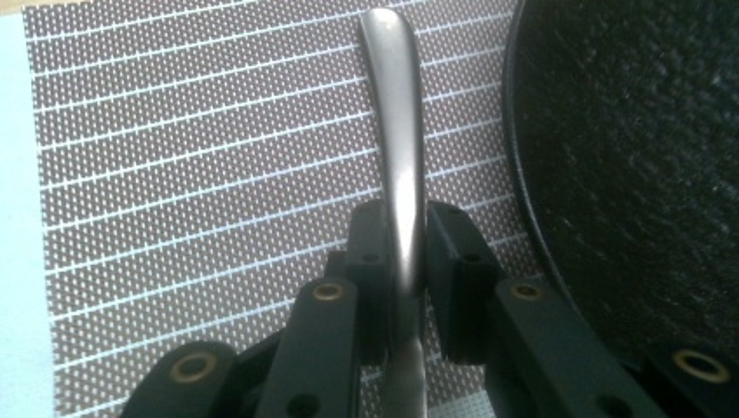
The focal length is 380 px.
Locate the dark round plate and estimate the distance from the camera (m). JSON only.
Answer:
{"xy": [635, 175], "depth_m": 0.107}

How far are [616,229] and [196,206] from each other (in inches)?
4.61

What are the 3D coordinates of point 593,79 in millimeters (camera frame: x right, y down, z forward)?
(66, -39, 111)

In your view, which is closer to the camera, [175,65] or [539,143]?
[539,143]

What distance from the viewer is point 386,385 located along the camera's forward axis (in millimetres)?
85

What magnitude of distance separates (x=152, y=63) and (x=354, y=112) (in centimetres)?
6.6

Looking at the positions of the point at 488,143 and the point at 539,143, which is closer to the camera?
the point at 539,143

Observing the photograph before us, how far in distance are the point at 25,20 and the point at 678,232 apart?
20.8 centimetres

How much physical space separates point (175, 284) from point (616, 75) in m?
0.14

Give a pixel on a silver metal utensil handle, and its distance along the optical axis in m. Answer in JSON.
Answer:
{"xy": [393, 86], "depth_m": 0.101}

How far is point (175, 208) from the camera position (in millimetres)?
110

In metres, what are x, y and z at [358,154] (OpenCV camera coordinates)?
(-0.004, -0.017, 0.116)

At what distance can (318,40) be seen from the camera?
125mm

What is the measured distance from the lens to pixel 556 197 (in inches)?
3.83

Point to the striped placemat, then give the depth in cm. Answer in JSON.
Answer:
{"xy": [173, 175], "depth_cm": 11.2}

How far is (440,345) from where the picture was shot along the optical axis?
8.3 cm

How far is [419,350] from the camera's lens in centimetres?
8.7

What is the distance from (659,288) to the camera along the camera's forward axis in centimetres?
9.7

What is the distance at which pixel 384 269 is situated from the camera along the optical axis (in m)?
0.07

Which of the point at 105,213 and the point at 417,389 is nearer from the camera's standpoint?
the point at 417,389
